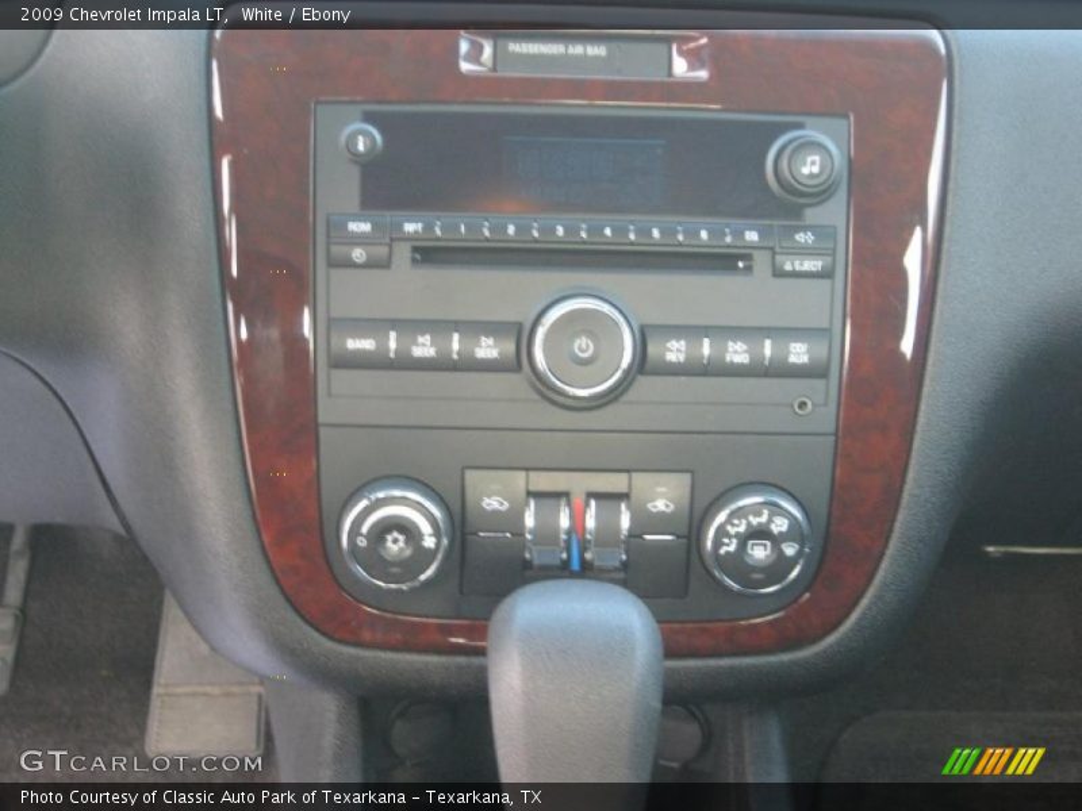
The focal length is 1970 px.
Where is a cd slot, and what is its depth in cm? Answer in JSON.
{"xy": [586, 258], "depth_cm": 70.6}
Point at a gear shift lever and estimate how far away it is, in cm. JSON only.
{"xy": [575, 683], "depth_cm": 64.4}
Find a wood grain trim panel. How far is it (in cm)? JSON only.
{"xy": [428, 73], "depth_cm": 70.7}
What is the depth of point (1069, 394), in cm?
77.8
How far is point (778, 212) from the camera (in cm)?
70.9
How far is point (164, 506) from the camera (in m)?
0.746
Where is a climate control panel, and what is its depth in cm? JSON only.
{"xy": [572, 519], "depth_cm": 71.8}
